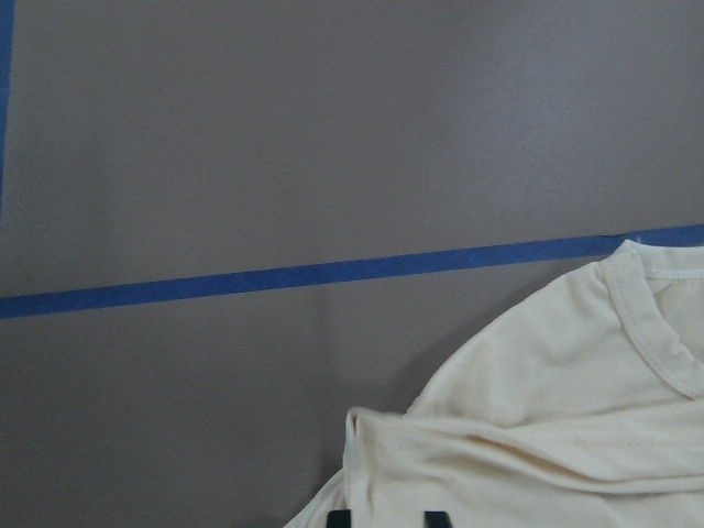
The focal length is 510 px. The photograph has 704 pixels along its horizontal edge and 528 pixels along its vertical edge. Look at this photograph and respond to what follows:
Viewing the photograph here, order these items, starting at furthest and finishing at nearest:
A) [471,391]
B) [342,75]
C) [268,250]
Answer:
[342,75] > [268,250] > [471,391]

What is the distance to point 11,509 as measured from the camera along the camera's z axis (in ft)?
0.723

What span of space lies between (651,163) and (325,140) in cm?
16.8

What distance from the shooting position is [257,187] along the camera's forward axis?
10.15 inches

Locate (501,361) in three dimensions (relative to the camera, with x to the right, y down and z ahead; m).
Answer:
(0.067, 0.042, 0.230)

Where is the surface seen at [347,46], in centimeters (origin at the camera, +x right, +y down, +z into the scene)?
(-0.3, -11.9, 27.6)

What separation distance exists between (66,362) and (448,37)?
25.4 centimetres

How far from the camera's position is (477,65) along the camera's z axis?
276 millimetres

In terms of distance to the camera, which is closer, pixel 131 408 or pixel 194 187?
pixel 131 408

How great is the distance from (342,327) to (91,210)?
13.8cm

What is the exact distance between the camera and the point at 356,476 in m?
0.219

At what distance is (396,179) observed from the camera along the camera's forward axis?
26.0 cm

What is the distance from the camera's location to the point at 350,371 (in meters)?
0.236

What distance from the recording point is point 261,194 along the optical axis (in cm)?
25.7

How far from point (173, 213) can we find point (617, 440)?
0.233 meters

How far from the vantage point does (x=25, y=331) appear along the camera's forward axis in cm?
23.9

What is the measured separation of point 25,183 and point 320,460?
0.659 ft

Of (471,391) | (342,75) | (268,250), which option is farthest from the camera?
(342,75)

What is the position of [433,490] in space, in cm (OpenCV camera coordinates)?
(3.5, 9.6, 22.0)

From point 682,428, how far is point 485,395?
0.091 m

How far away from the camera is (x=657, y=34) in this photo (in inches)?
11.07

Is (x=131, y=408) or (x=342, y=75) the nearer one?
(x=131, y=408)

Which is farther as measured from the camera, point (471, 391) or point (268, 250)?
point (268, 250)
